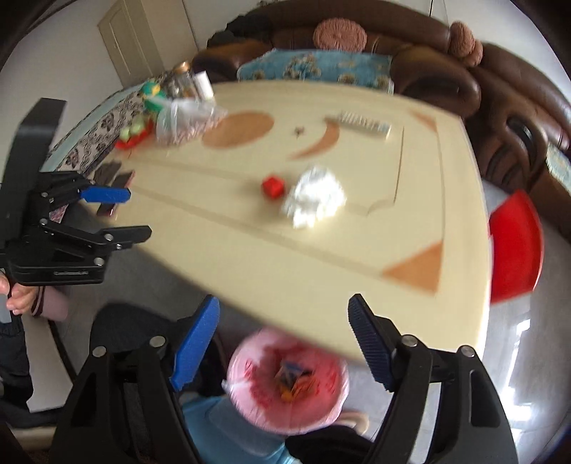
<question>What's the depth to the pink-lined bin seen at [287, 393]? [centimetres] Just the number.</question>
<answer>51.8</answer>
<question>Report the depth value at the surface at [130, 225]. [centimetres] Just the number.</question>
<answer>41.8</answer>
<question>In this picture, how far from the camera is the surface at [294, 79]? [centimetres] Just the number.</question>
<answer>97.2</answer>
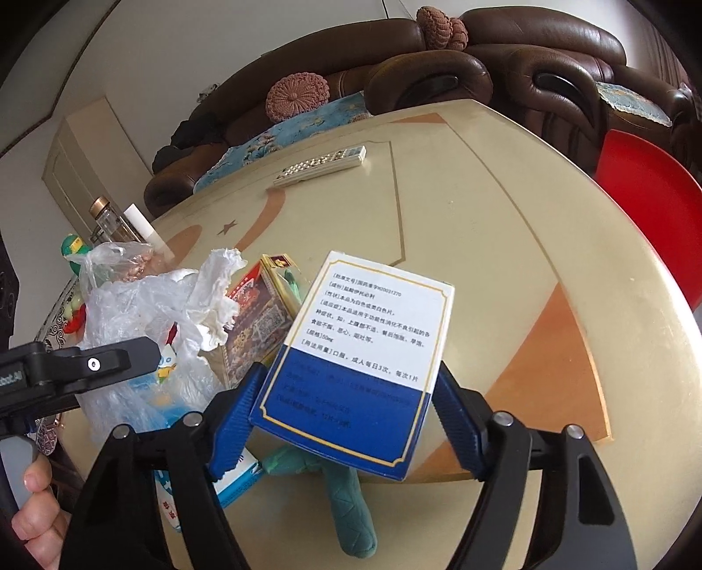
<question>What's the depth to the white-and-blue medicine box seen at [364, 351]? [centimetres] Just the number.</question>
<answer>9.5</answer>
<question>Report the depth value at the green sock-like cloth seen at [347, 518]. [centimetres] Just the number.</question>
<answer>8.1</answer>
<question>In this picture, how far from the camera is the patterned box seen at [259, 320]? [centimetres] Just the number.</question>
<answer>14.7</answer>
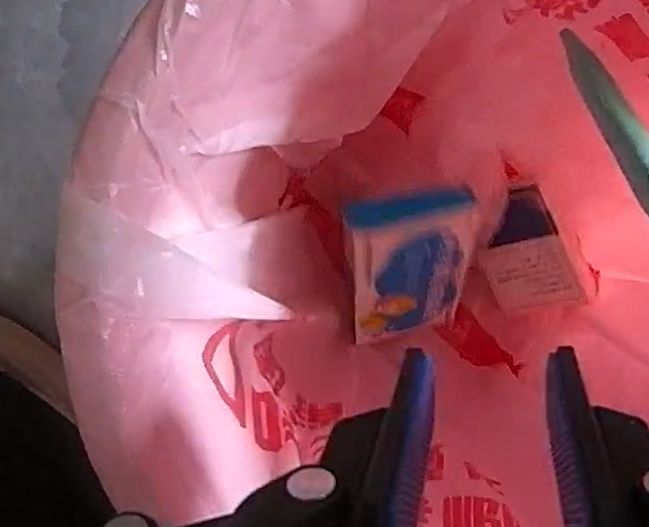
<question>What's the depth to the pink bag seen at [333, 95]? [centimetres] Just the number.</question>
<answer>23.3</answer>
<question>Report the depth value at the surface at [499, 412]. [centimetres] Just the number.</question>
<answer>31.2</answer>
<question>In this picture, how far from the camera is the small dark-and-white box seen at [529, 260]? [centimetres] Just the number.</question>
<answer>35.1</answer>
